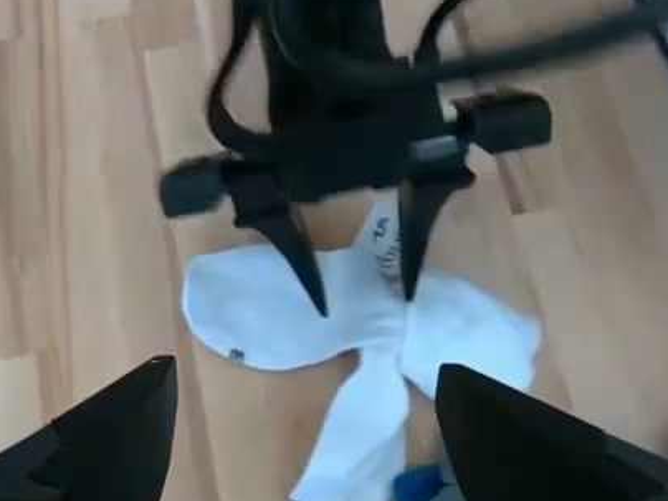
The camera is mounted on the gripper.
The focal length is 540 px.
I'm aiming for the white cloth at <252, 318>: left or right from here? left
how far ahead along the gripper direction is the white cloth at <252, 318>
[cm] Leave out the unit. 21.3
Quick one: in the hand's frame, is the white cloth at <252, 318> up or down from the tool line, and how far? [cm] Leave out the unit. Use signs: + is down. 7.7
